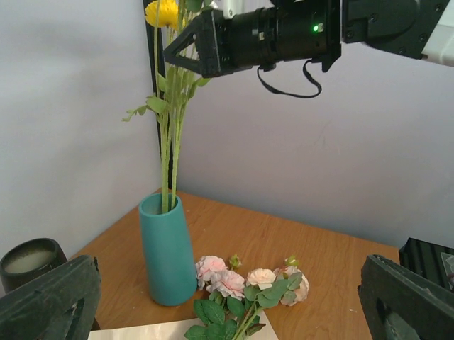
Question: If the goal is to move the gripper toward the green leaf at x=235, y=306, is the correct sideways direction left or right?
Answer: right

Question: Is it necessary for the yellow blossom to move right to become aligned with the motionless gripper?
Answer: Yes

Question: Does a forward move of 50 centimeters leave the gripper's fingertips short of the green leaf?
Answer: No

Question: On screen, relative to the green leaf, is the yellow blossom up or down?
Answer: up

